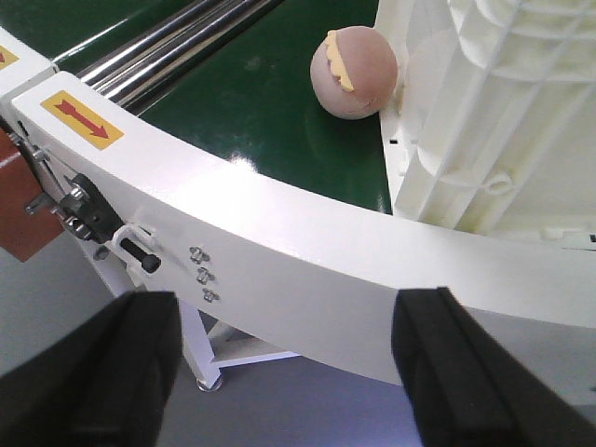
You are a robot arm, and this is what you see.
Measured from the camera, the point at (237, 245) is 0.349 m away.
The vector from the point at (357, 283) to the point at (237, 245) has a length of 0.094 m.
In camera coordinates, the point at (388, 213) has a depth of 0.390 m.
Relative to the camera, the point at (588, 177) sits at a depth of 0.309 m.
From where the picture was taken, the point at (357, 283) is about 0.317 m away.
The estimated depth of the point at (296, 210) from the camera is 0.347 m.
